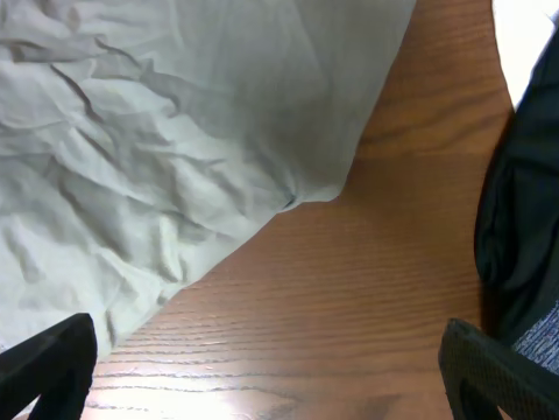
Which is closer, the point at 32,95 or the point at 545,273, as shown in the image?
the point at 545,273

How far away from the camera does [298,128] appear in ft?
0.97

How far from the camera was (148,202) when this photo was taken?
28.0 cm

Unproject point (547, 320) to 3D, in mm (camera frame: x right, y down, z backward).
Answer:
(174, 72, -249)

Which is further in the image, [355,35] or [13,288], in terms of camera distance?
[355,35]

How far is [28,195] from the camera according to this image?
0.27 meters

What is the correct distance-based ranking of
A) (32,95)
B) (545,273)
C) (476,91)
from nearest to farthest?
(545,273) → (32,95) → (476,91)

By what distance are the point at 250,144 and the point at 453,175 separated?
0.16 m

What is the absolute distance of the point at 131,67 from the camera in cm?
28.8

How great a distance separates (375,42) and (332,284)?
197 mm

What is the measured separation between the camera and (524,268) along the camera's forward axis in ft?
0.86

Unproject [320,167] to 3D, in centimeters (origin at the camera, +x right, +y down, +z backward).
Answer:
(3.2, -3.3, -29.5)

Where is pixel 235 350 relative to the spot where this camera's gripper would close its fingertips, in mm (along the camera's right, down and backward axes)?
(-29, 69, -182)

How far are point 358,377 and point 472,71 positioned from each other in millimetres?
260

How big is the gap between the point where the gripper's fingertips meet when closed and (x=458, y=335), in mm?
48

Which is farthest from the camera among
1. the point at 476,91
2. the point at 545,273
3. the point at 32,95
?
the point at 476,91

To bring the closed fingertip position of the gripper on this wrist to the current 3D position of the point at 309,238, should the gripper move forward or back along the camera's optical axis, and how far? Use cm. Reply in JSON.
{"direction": "forward", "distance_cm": 19.4}

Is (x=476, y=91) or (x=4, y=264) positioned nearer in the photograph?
(x=4, y=264)

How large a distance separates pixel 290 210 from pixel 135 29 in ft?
0.61

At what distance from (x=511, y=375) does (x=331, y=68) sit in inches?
10.65

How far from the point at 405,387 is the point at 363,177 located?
16.2 centimetres

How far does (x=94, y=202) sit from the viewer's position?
0.908 feet

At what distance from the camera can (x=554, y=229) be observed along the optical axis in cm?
26.4

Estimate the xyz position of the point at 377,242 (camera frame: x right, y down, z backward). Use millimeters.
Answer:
(76, 25, -294)

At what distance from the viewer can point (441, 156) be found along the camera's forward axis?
305mm

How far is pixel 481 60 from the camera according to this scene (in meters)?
0.32

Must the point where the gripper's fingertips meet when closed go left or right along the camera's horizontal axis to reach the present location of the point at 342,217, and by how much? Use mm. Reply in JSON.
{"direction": "right", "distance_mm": 52}
